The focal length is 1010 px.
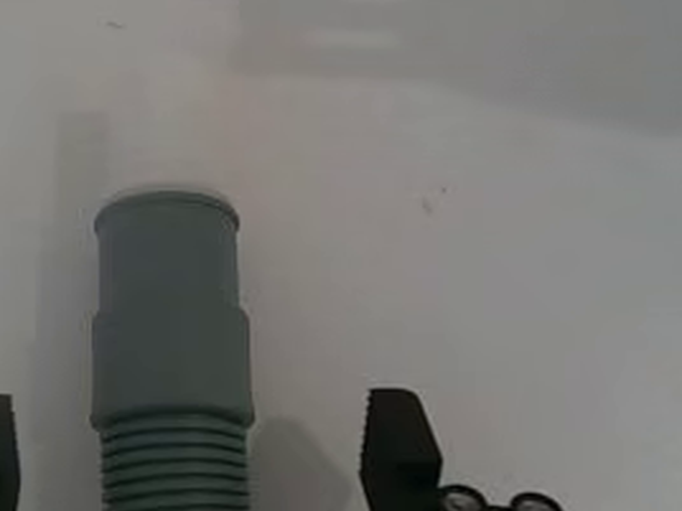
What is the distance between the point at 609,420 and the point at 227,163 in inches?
3.48

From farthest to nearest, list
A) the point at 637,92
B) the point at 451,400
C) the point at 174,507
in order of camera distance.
the point at 637,92 > the point at 451,400 > the point at 174,507

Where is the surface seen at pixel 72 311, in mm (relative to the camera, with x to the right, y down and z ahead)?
(-49, 10, 178)

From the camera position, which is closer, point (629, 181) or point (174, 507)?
point (174, 507)

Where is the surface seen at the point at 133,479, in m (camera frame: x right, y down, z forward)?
(-0.032, 0.035, 0.153)

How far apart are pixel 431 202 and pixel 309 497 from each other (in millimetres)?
66

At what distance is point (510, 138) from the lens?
22.2 cm

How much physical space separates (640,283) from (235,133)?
0.09 metres

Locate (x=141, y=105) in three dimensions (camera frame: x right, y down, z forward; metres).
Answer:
(-0.040, -0.030, 0.199)

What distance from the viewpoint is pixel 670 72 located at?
0.24 m

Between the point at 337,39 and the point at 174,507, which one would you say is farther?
the point at 337,39

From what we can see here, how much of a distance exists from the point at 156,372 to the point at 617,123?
4.89 inches

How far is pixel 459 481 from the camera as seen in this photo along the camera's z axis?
7.36 inches

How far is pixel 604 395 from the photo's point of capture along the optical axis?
0.669 feet

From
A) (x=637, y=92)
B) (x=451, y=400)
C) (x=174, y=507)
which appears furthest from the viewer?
(x=637, y=92)

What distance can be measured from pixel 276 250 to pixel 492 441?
54 mm

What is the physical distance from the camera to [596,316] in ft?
0.69

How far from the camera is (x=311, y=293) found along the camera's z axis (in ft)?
0.63

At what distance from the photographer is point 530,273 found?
21.0 cm

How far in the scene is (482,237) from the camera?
0.21 meters

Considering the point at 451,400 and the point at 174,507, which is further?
the point at 451,400

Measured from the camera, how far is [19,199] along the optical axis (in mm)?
183

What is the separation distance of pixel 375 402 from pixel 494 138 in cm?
8.0
